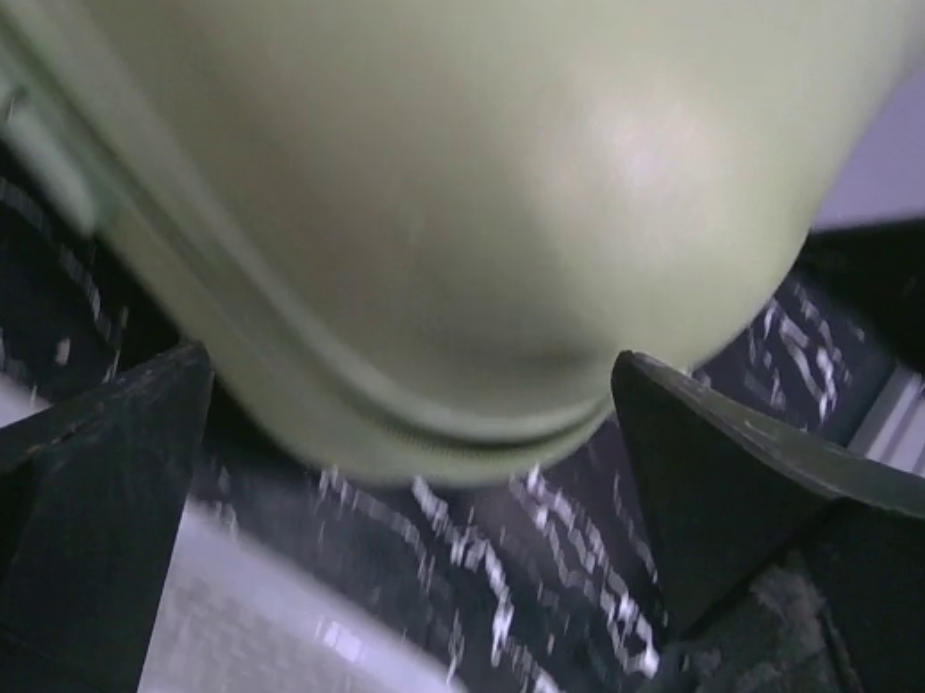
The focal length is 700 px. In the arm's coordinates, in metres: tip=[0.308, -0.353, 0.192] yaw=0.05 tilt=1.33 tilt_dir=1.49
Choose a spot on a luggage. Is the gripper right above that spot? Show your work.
Luggage: pixel (443, 127)
Where the gripper would land: (372, 391)
Error right in the picture ≈ -0.007 m (measured in the arm's xy plane; from this camera angle, the point appears right of the landing spot)
Error up in the picture ≈ 0.044 m
Picture right, in the arm's axes = (cos(yaw), sin(yaw)) = (cos(0.05), sin(0.05)) = (0.999, 0.050)
Picture up, in the arm's axes = (-sin(yaw), cos(yaw)) = (-0.050, 0.999)
Move = error right * picture right + error up * picture up = -0.007 * (0.999, 0.050) + 0.044 * (-0.050, 0.999) = (-0.009, 0.044) m
New position = tip + move = (0.308, -0.353) + (-0.009, 0.044) = (0.299, -0.309) m
Length of the move = sqrt((-0.009)^2 + 0.044^2) = 0.045 m
Lined up (within 0.02 m)? 0.045 >= 0.02, so no
